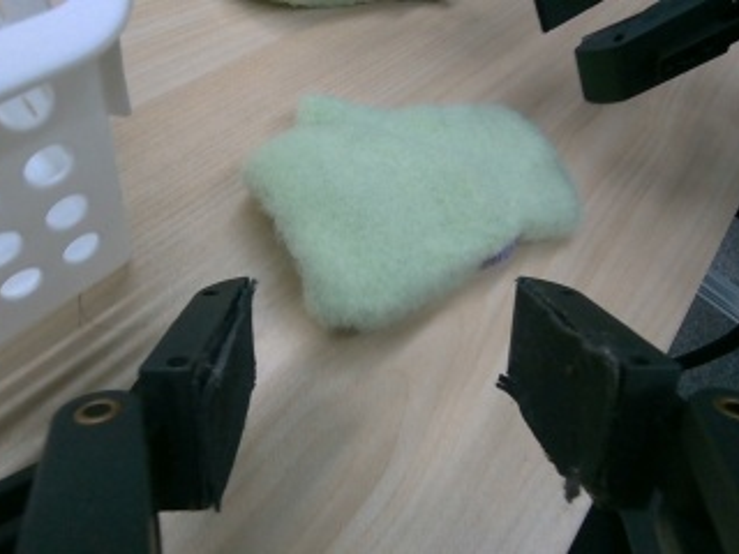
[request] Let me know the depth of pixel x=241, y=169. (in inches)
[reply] 6.6 in.
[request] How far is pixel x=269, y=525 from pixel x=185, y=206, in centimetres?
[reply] 9.6 cm.
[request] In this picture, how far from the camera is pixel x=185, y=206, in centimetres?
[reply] 15.6 cm.
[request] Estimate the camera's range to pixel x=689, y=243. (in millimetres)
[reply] 208 mm.
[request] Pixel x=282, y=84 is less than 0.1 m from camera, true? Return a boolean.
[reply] False
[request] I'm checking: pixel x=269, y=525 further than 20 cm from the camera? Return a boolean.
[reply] False
